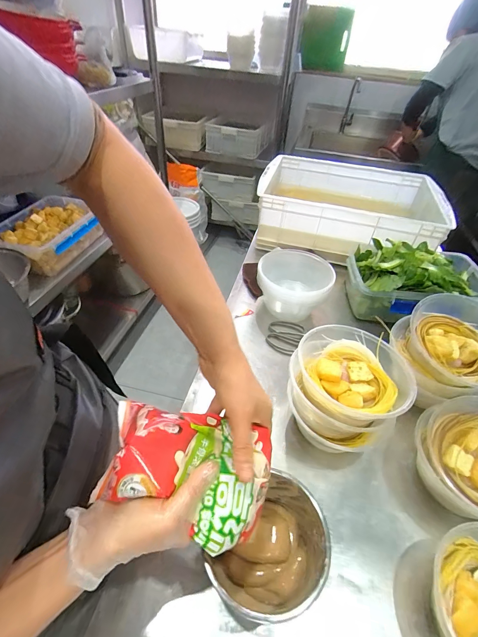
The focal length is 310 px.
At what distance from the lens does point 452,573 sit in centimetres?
35.1

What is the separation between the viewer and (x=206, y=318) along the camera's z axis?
0.288m

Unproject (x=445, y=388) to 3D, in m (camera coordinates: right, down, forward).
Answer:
(0.332, 0.113, 0.498)

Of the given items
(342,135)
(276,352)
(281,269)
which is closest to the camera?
(276,352)

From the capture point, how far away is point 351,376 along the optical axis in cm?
48.1

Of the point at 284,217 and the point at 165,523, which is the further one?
the point at 284,217

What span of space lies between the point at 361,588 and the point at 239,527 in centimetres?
23.0

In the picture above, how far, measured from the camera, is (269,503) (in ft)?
1.393

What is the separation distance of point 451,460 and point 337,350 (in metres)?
0.214

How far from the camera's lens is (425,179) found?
1.010 metres

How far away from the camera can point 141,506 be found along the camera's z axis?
0.858ft

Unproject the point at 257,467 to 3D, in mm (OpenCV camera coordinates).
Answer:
(18, 141, 294)

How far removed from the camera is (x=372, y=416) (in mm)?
398

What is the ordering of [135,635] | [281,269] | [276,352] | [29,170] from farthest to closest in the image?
[281,269] > [276,352] > [135,635] > [29,170]

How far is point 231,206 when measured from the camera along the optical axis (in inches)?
89.30

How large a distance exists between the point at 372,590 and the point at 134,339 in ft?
4.847

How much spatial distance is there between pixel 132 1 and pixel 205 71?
0.521 meters

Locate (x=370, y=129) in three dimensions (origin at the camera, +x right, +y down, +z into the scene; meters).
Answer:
(0.969, -1.399, 2.287)

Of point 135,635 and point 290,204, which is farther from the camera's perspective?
point 290,204

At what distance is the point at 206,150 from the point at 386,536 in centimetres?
232.6

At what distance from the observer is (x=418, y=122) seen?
5.830 ft

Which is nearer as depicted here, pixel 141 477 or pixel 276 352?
pixel 141 477

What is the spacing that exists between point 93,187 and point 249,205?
6.716ft
